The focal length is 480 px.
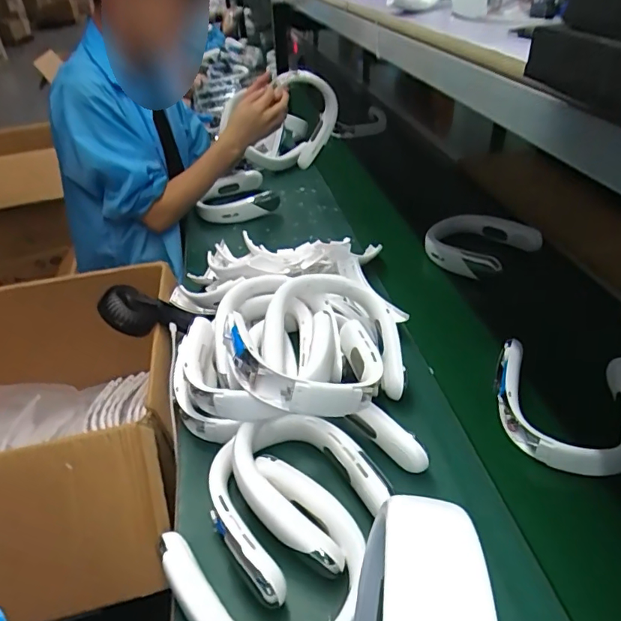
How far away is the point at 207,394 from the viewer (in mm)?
609

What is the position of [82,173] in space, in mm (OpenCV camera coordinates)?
(-471, -283, 1003)

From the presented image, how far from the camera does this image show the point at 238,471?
573mm

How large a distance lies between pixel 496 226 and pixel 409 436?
0.626m

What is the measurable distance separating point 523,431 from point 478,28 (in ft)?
1.747

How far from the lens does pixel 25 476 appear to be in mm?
586

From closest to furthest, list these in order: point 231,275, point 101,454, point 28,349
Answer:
point 101,454 < point 231,275 < point 28,349

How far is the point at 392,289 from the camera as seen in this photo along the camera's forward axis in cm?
103.2

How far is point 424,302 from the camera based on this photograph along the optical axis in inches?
38.70

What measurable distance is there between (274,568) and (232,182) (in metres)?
1.058

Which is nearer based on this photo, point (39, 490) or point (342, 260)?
point (39, 490)

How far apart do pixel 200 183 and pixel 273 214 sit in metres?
0.199

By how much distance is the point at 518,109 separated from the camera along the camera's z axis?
0.431m

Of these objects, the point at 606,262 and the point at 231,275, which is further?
the point at 606,262

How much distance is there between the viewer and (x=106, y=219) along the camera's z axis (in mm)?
1067

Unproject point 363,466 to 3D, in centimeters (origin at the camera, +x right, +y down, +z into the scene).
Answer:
(6.2, 18.4, 57.1)

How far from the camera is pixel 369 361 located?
652 millimetres

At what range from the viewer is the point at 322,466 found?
2.082ft

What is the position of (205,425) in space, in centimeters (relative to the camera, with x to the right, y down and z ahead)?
(-14.4, 15.9, 66.8)

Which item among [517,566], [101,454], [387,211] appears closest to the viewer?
[517,566]

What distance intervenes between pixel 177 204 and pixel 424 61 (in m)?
0.794

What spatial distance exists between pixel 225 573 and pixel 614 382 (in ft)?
1.929

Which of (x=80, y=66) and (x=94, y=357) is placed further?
(x=94, y=357)
